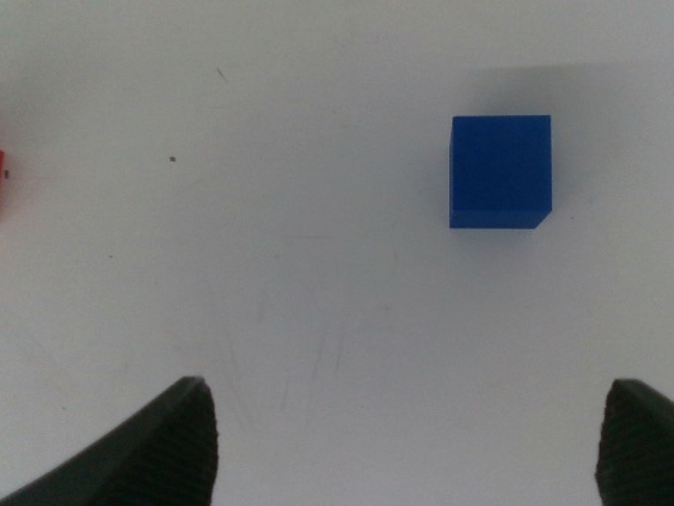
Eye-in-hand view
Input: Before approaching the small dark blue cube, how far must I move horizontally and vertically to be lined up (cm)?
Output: 5.6 cm right / 1.3 cm up
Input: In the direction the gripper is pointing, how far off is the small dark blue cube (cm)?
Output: 21.0 cm
